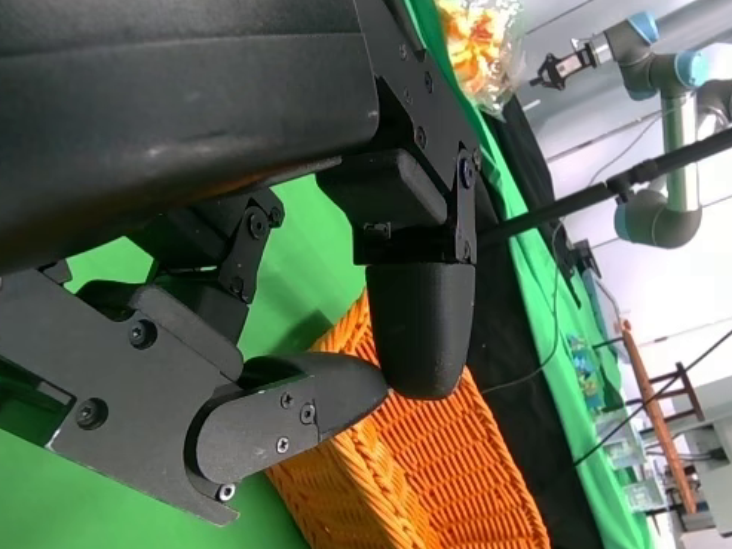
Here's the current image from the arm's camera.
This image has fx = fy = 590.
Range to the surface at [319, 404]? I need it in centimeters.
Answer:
around 11.3 centimeters
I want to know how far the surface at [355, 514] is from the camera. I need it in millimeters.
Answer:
around 306 millimeters
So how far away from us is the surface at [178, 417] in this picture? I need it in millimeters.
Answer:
around 88 millimeters
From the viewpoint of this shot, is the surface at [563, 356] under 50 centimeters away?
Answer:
no
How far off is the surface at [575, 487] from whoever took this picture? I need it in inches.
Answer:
around 38.0 inches
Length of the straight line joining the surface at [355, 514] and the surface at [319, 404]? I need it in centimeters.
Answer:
around 21.9 centimeters
